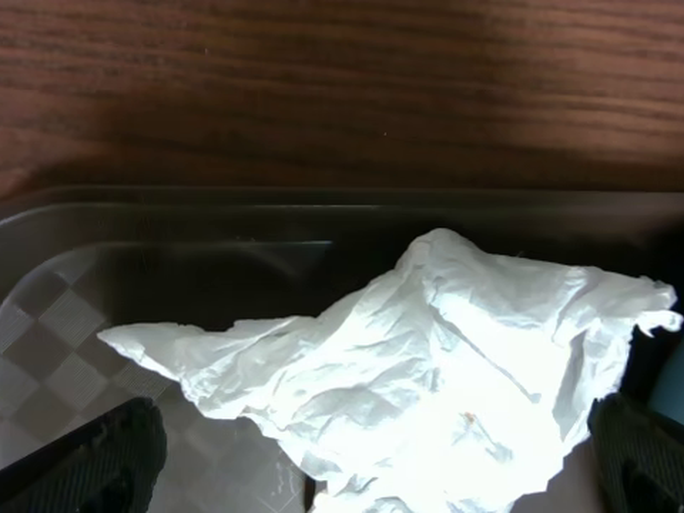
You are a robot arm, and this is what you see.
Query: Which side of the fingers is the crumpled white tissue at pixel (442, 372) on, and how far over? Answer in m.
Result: 0.019 m to the right
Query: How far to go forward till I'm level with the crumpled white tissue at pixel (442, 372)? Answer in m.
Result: 0.028 m
